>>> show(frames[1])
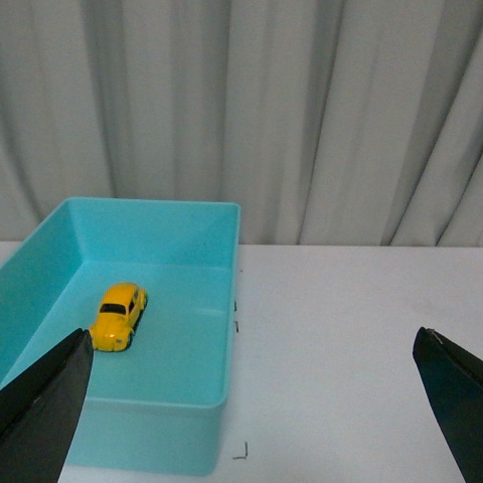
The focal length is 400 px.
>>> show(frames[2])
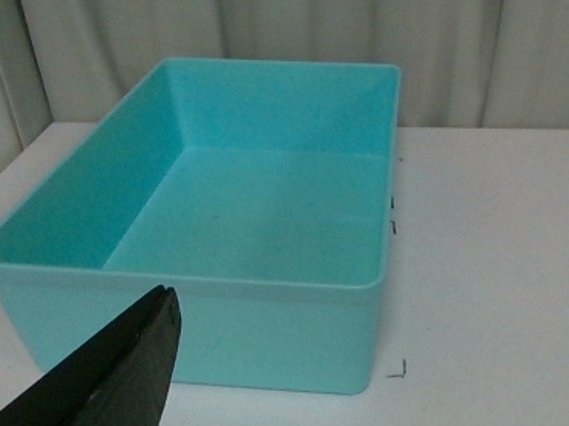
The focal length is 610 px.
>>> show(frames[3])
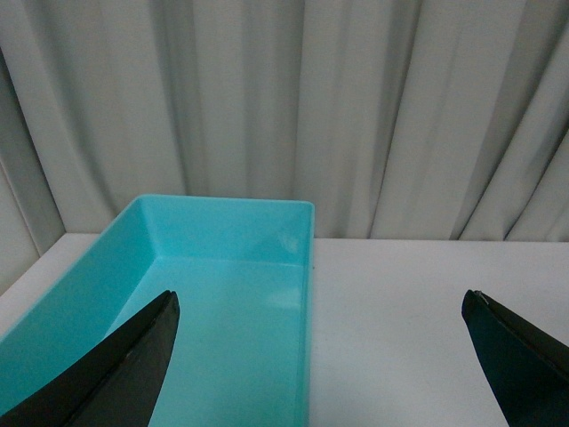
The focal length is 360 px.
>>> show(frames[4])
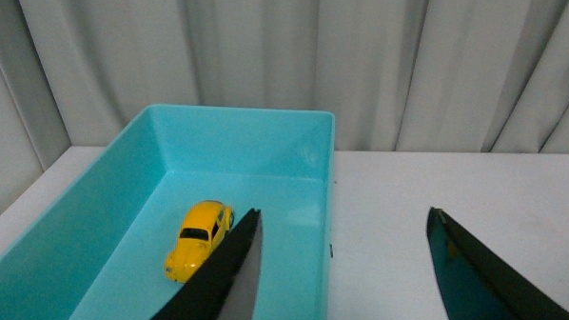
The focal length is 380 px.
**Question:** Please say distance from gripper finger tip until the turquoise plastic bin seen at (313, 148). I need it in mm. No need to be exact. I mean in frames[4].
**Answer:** 388 mm, roughly.

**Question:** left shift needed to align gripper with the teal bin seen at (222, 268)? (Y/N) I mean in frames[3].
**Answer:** Y.

